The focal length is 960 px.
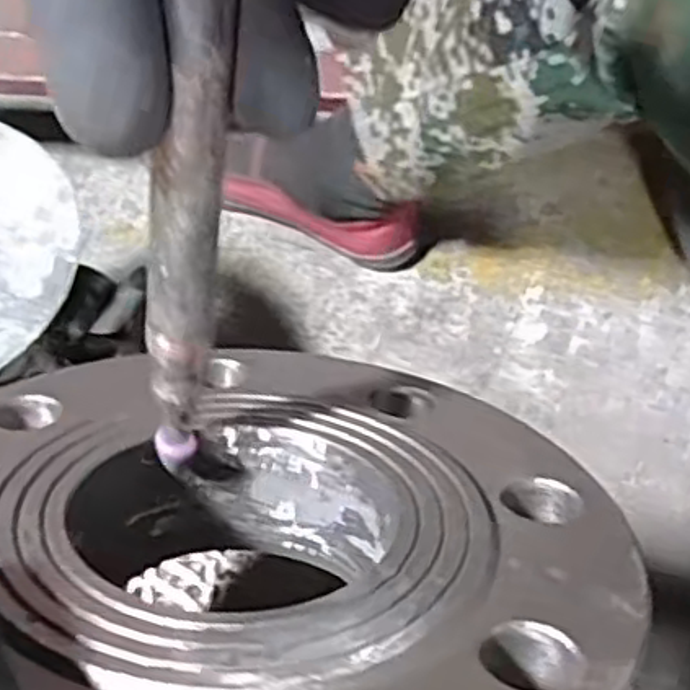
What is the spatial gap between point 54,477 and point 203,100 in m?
0.106

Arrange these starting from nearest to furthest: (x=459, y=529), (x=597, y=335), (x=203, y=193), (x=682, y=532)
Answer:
(x=203, y=193) → (x=459, y=529) → (x=682, y=532) → (x=597, y=335)

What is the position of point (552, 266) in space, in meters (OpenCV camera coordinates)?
(0.161, -0.060, 0.763)

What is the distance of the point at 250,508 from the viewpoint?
0.937 feet

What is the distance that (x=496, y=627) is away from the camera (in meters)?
0.203

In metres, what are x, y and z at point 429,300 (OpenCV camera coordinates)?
(0.065, -0.033, 0.748)

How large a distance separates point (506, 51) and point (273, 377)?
24.7cm

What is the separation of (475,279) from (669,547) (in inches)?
9.64

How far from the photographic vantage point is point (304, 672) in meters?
0.183

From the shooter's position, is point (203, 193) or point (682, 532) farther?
point (682, 532)

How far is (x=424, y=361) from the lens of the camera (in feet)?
2.385

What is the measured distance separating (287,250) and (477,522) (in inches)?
21.35

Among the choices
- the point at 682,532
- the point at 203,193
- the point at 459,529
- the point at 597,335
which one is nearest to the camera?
the point at 203,193

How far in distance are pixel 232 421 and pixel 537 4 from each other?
0.909ft

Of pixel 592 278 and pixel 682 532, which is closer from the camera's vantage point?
pixel 682 532

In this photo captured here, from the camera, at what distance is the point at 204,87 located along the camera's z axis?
189 mm

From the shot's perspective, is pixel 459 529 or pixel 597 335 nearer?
pixel 459 529

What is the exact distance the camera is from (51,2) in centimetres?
17.0

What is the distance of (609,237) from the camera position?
2.549 feet

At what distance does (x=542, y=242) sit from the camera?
2.537ft

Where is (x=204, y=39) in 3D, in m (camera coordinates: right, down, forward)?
(-0.026, -0.057, 0.183)

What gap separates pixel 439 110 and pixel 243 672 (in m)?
0.420

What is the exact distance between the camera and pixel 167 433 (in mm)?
256
